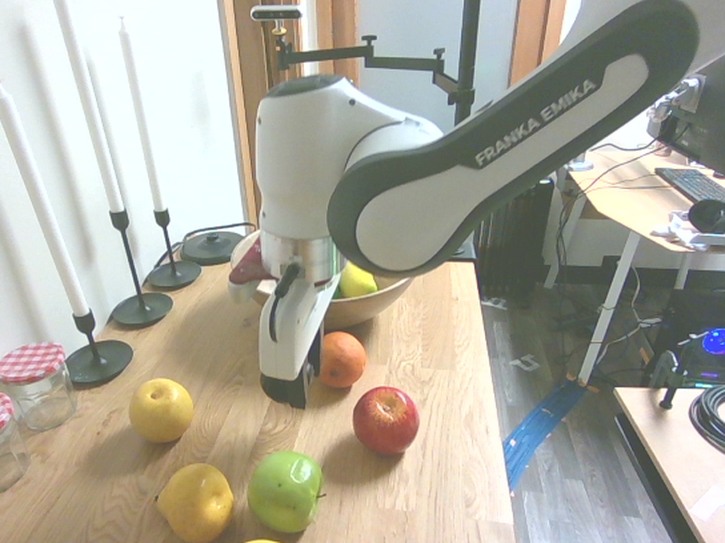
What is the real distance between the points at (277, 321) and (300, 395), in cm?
16.5
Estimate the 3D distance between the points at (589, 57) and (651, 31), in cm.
3.5
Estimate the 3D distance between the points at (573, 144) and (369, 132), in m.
0.162
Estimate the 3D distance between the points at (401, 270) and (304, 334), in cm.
15.1
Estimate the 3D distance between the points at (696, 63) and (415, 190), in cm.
19.2
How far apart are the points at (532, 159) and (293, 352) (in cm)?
25.1
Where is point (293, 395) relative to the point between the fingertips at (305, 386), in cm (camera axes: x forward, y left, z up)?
-3.0, 1.4, -0.5
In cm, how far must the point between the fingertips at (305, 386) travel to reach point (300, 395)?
3.5
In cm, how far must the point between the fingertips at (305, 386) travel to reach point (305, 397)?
3.5
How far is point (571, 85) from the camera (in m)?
0.325
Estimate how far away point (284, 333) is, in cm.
47.3
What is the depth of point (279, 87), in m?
0.446
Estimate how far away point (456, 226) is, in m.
0.367
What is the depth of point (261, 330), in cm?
47.9
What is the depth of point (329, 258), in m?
0.497
